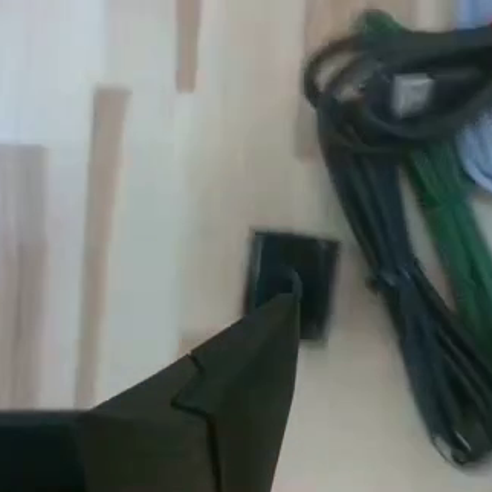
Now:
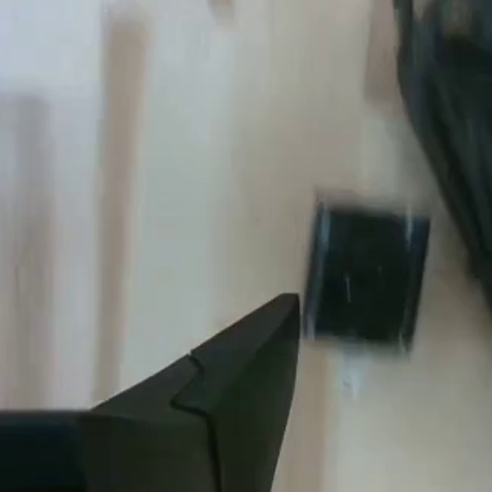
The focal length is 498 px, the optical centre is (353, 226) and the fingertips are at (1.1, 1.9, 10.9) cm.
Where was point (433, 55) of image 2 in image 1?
[331, 128]
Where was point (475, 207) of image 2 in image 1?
[372, 235]
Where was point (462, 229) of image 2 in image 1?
[363, 253]
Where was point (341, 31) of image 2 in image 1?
[276, 107]
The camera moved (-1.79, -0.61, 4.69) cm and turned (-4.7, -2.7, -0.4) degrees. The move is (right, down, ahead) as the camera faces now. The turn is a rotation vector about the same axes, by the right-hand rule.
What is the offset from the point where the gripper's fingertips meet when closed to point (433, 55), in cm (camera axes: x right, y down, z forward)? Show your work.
Match in image 1: (331, 128)
Lens distortion: small
Without the rotation = (331, 128) rotated by (4.7, 2.7, 0.4) degrees = (355, 85)
Parallax in x = 355 - 433 = -78 px
Pixels from centre = 355 - 353 = 2 px
Depth = (focal length · move right - pixels from centre · move ahead) / parallax = (498 · (-1.79) - 2 · 4.69) / (-78) = (-891.42 - 9.38) / (-78) = -900.8 / (-78) = 11.5 cm
Right of the camera = (x - centre x) · depth / focal length = (433 - 353) · 11.5 / 498 = 1.8 cm
Down from the camera = (y - centre y) · depth / focal length = (55 - 226) · 11.5 / 498 = -3.9 cm
Offset = (right, down, depth) - fingertips = (1.8, -3.9, 11.5) - (1.1, 1.9, 10.9) = (0.7, -5.8, 0.6) cm
Between the fingers? no
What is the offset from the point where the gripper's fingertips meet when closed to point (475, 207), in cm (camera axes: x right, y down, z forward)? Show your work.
Match in image 1: (372, 235)
Lens distortion: small
Without the rotation = (372, 235) rotated by (4.7, 2.7, 0.4) degrees = (396, 194)
Parallax in x = 396 - 475 = -79 px
Pixels from centre = 396 - 353 = 43 px
Depth = (focal length · move right - pixels from centre · move ahead) / parallax = (498 · (-1.79) - 43 · 4.69) / (-79) = (-891.42 - 201.67) / (-79) = -1093.09 / (-79) = 13.8 cm
Right of the camera = (x - centre x) · depth / focal length = (475 - 353) · 13.8 / 498 = 3.4 cm
Down from the camera = (y - centre y) · depth / focal length = (207 - 226) · 13.8 / 498 = -0.5 cm
Offset = (right, down, depth) - fingertips = (3.4, -0.5, 13.8) - (1.1, 1.9, 10.9) = (2.3, -2.4, 2.9) cm
Between the fingers? no
